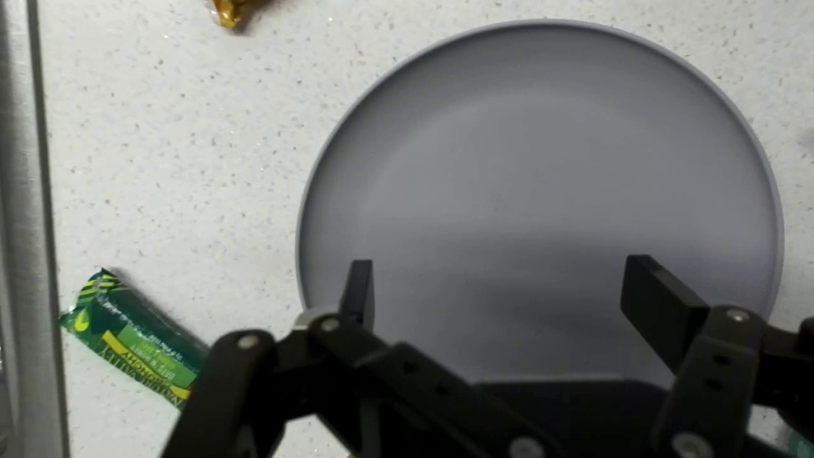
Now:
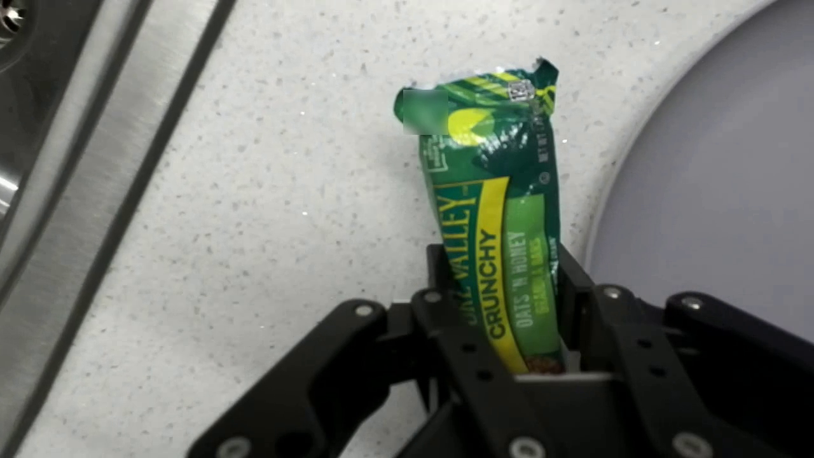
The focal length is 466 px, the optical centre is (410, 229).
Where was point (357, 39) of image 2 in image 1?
[108, 222]
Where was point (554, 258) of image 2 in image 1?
moved
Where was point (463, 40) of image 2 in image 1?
[167, 199]
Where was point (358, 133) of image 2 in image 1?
[138, 276]
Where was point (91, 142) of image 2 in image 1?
[4, 334]
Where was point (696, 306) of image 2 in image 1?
on the gripper
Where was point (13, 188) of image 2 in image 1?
out of view
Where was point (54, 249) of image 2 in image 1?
[16, 399]
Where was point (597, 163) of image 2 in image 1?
[285, 242]
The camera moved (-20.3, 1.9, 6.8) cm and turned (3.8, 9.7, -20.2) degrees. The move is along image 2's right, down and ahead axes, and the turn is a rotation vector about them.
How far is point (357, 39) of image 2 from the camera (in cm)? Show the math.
Same point in image 1: (108, 222)
Lens distortion: small
Corrected for the turn = (108, 222) rotated by (-3.8, -9.7, 20.2) degrees = (5, 121)
Parallax in x = 5 - 357 = -352 px
Pixels from centre = 5 - 410 = -405 px
Depth = (focal length * move right - pixels from centre * move ahead) / parallax = (466 * (-20.3) - (-405) * 6.8) / (-352) = (-9459.8 - (-2754)) / (-352) = -6705.8 / (-352) = 19.1 cm
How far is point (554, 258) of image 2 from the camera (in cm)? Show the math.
Same point in image 1: it moved, so can't triangulate
Estimated depth ≈ 14.9 cm
